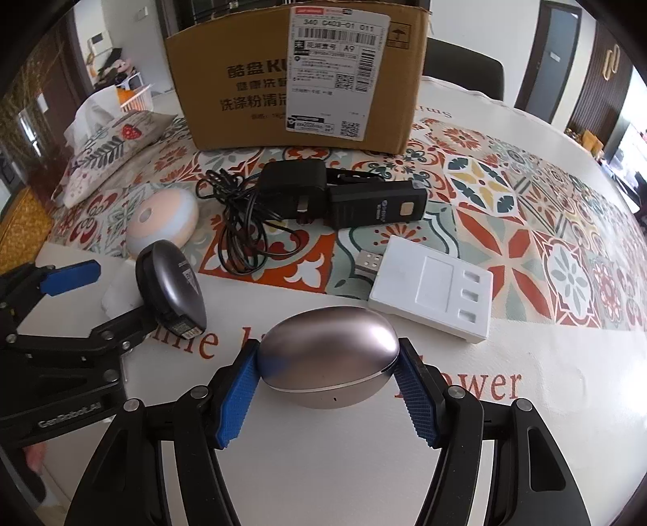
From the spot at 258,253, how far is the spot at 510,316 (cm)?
About 18.4 centimeters
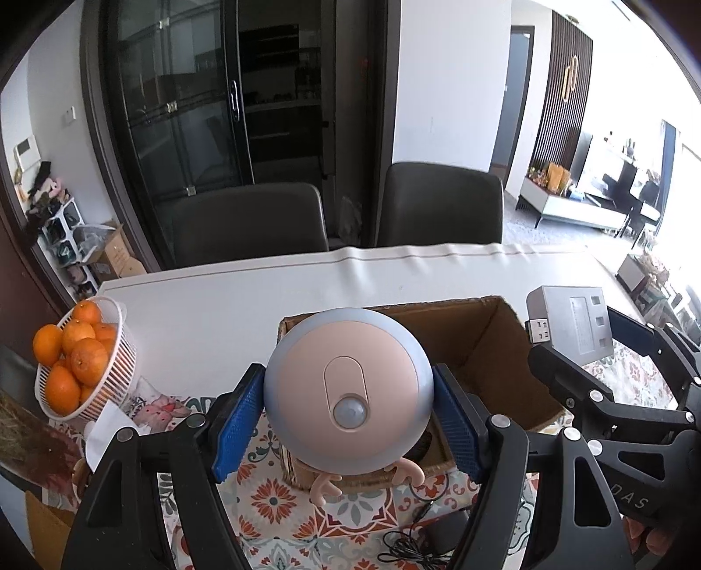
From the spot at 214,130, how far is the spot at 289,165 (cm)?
About 183.5 centimeters
